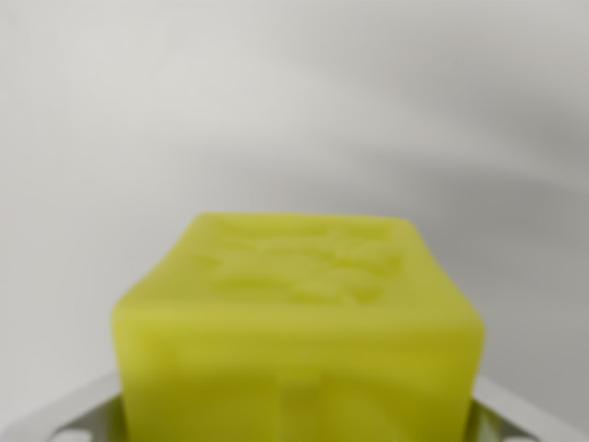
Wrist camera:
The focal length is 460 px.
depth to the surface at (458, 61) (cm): 24.5
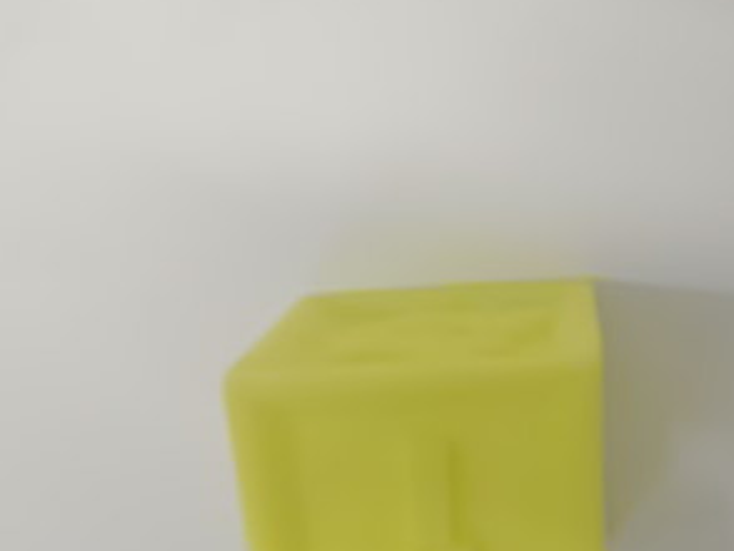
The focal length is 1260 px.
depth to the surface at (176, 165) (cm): 23.2
